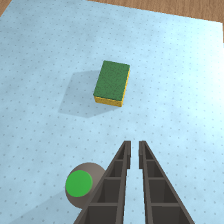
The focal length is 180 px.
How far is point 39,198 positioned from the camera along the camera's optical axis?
1.322 feet

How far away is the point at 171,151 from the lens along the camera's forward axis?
0.42 m

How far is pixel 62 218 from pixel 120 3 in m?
1.95

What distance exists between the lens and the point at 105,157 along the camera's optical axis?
0.43m

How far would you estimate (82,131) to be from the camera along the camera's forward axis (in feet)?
1.49

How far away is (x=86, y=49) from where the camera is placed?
0.56 m

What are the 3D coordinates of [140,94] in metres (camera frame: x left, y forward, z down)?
(-0.079, 0.486, -0.049)

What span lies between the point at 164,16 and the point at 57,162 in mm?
562

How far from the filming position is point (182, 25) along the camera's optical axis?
1.900 feet

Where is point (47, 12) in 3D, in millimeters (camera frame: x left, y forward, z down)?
(211, 626, -332)

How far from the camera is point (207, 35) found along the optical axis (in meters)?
0.56

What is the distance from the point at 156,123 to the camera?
1.476 ft

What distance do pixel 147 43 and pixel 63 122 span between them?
1.129ft

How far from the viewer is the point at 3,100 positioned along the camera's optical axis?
19.75 inches

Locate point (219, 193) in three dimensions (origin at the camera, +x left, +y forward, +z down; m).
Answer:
(-0.239, 0.376, 0.183)
